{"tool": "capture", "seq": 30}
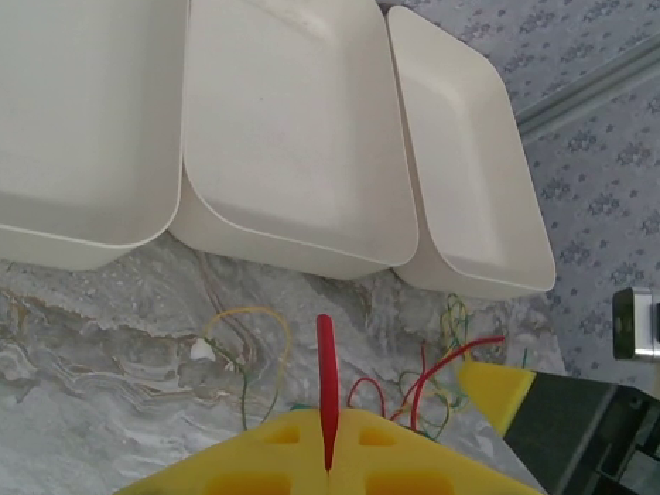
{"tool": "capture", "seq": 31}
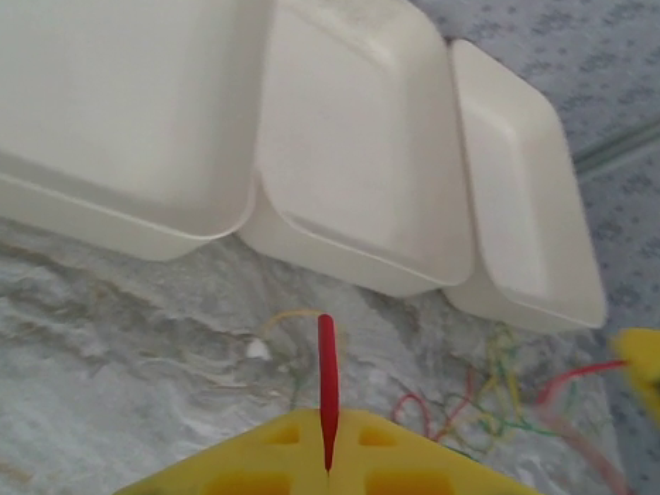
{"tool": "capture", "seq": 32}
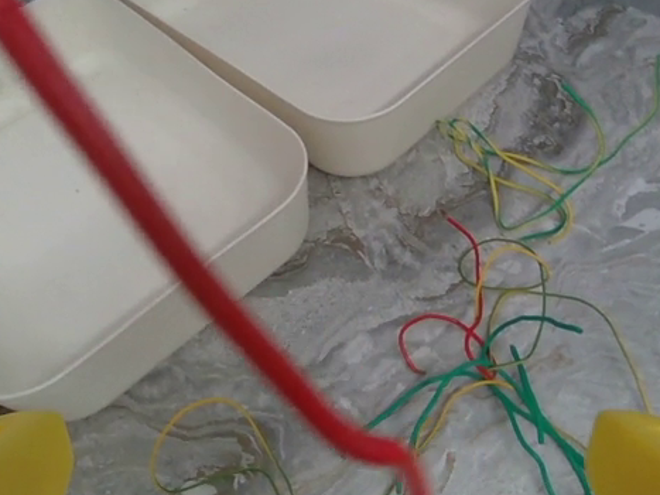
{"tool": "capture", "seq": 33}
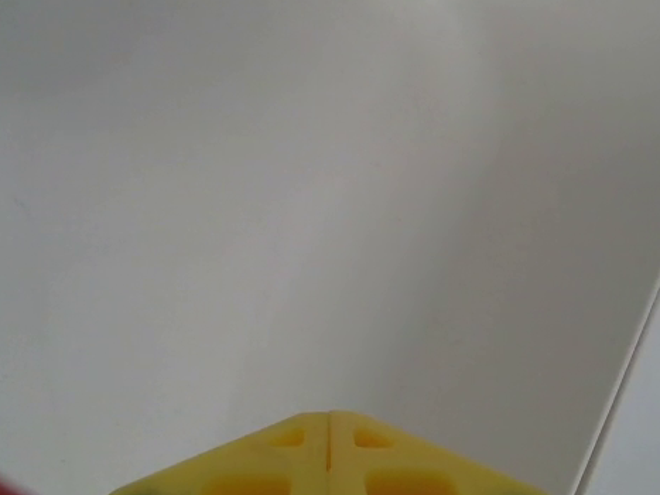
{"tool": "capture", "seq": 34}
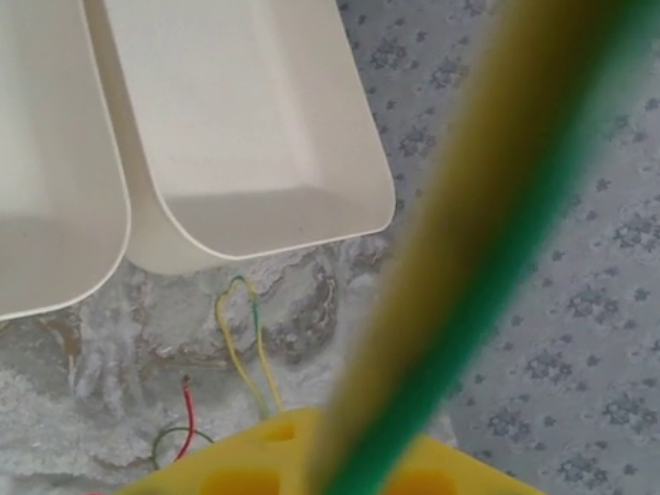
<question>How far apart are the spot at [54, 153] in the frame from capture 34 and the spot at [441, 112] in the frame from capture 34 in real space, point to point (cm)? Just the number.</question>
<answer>46.4</answer>
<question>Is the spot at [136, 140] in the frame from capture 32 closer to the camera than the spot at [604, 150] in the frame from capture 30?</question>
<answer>Yes.</answer>
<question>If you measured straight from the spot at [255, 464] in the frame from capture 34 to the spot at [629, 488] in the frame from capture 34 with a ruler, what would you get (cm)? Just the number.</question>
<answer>64.3</answer>
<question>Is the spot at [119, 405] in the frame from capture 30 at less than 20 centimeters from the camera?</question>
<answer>No.</answer>
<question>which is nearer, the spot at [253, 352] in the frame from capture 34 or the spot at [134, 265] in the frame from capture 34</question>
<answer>spot at [134, 265] in the frame from capture 34</answer>
